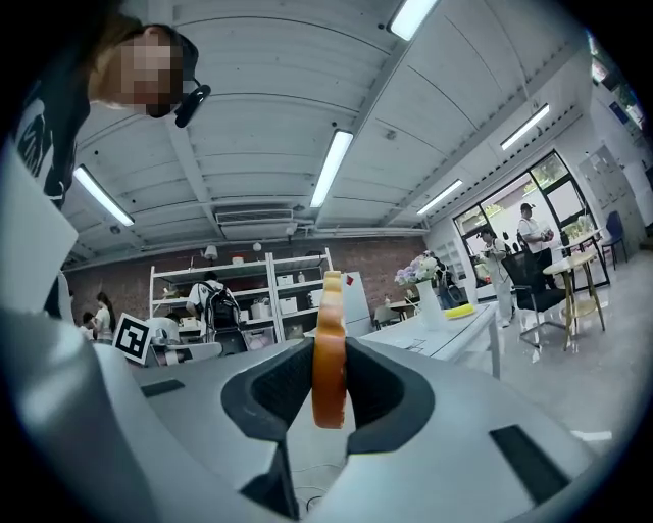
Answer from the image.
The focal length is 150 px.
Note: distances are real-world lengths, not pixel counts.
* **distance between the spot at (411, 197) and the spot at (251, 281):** 3.71 meters
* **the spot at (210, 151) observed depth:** 1.33 meters
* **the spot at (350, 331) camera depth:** 2.43 meters
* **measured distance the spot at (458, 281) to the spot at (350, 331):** 3.35 meters
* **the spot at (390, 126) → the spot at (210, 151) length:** 2.25 meters
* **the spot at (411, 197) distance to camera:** 3.00 meters
